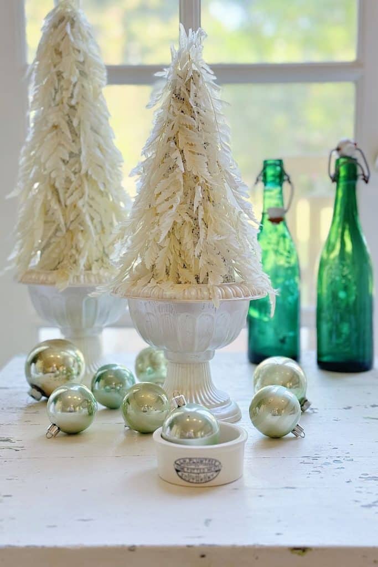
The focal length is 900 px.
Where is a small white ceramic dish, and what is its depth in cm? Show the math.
Pixel: (203, 458)
Edge pixels: (158, 465), (243, 453)
Size in the image = sqrt((243 - 158)^2 + (465 - 453)^2) = 86 px
Physical size: about 7.6 cm
Distance = focal length * physical size / size in the image = 900 * 7.6 / 86 = 79.5 cm
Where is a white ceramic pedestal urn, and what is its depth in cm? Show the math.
Pixel: (192, 336)
Edge pixels: (176, 285), (221, 421)
Size in the image = sqrt((221 - 176)^2 + (421 - 285)^2) = 143 px
Physical size: about 14.6 cm
Distance = focal length * physical size / size in the image = 900 * 14.6 / 143 = 91.9 cm
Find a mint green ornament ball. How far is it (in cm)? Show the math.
Pixel: (282, 377)
Edge pixels: (258, 364), (310, 402)
Size in the image = sqrt((310 - 258)^2 + (402 - 364)^2) = 64 px
Physical size: about 6.9 cm
Distance = focal length * physical size / size in the image = 900 * 6.9 / 64 = 97.0 cm
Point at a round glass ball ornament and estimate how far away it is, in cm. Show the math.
Pixel: (52, 366)
Edge pixels: (29, 383), (77, 349)
Size in the image = sqrt((77 - 29)^2 + (383 - 349)^2) = 59 px
Physical size: about 6.6 cm
Distance = focal length * physical size / size in the image = 900 * 6.6 / 59 = 100.7 cm
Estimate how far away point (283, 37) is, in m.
1.384
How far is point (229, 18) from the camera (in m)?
1.365
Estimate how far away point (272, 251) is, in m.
1.184
